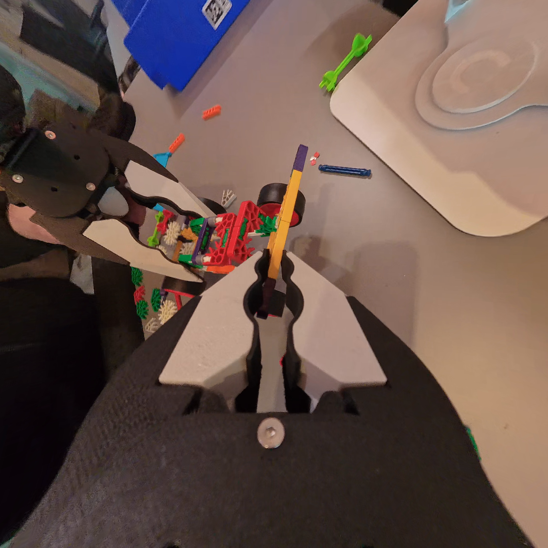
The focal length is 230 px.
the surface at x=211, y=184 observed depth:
345 mm
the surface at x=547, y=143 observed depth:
158 mm
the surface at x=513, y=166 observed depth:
166 mm
